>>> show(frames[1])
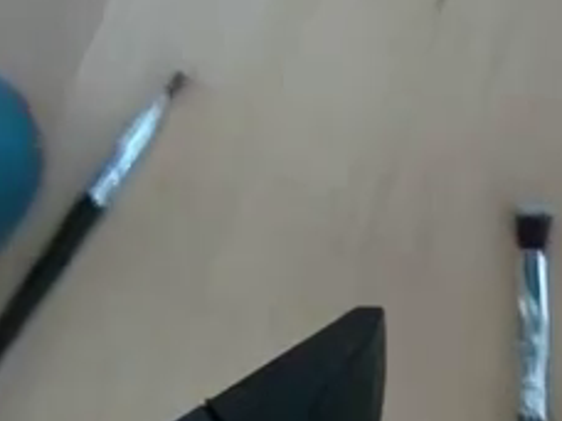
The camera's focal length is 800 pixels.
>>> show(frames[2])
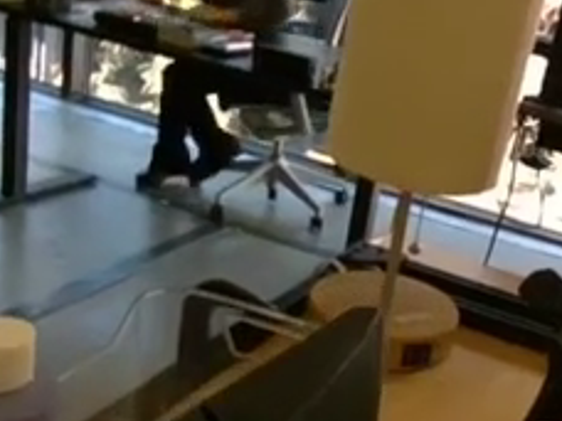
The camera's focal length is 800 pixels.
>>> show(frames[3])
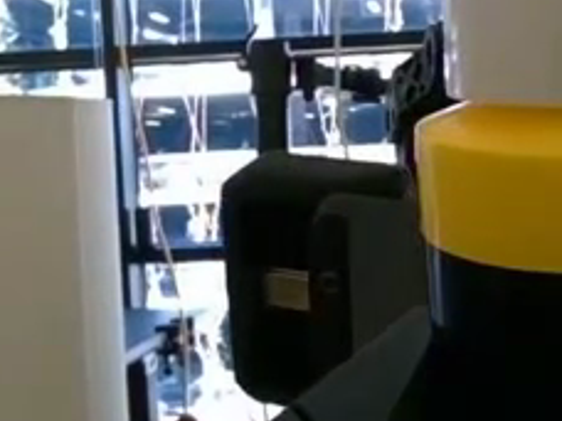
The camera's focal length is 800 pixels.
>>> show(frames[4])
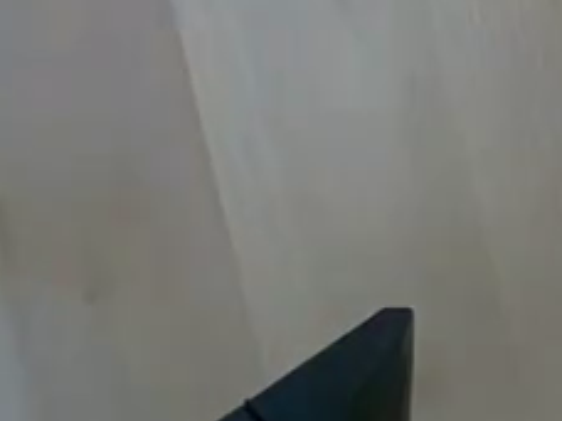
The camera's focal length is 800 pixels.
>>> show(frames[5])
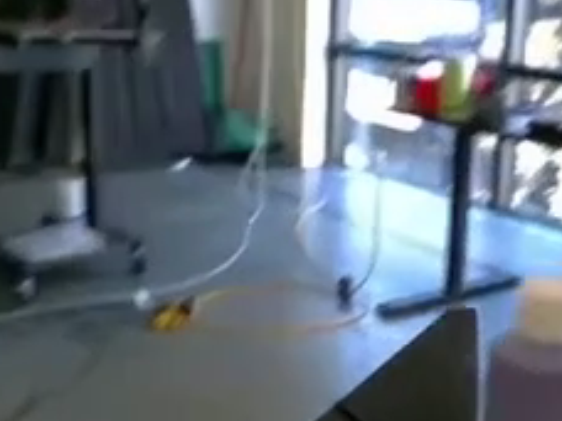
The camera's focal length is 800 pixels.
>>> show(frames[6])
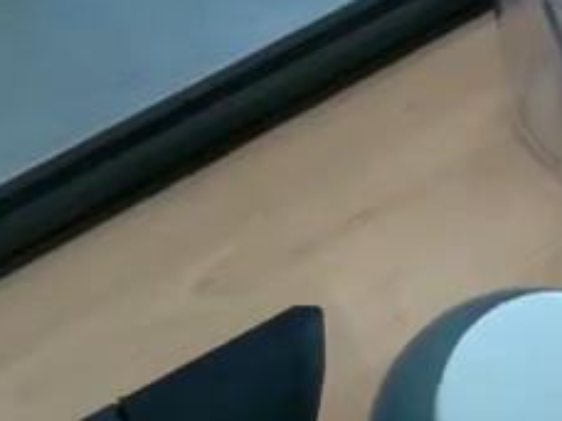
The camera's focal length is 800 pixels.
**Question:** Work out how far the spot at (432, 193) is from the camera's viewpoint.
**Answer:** 278 millimeters.

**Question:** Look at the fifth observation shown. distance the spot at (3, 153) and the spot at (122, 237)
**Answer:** 1247 millimeters.

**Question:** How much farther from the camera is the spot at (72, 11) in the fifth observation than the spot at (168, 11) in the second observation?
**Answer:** 735 millimeters.

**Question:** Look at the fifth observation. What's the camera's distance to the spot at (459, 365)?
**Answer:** 84 millimeters.

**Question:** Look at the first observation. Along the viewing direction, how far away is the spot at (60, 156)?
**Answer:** 212 millimeters.

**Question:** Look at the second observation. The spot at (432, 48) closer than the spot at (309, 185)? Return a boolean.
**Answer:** True

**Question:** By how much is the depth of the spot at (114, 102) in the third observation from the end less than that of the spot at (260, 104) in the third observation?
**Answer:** 1028 millimeters.

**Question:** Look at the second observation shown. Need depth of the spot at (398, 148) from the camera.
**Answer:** 639 millimeters.

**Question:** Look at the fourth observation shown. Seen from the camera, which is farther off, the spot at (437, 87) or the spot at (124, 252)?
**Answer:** The spot at (124, 252).

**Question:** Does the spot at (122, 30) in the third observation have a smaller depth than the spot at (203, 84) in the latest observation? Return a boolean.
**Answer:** False

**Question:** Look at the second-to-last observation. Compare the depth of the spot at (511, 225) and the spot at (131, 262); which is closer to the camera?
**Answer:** The spot at (131, 262).

